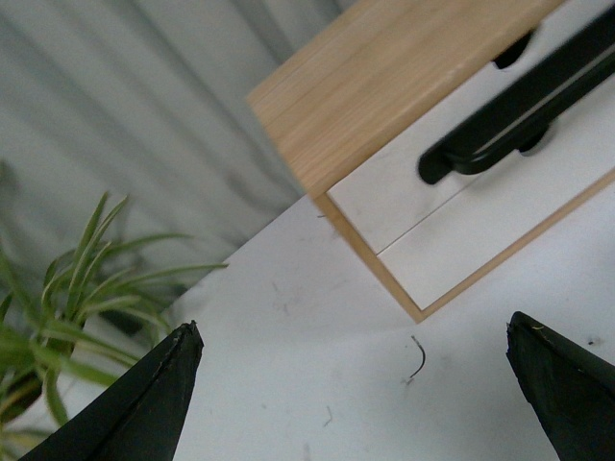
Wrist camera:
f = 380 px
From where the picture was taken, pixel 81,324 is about 50.4 centimetres away.
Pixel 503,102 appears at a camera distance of 25.9 centimetres.
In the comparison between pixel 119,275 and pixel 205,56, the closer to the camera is pixel 205,56.
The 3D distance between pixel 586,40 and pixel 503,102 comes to 6.3 centimetres.
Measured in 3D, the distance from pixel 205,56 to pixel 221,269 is 33.4 centimetres.
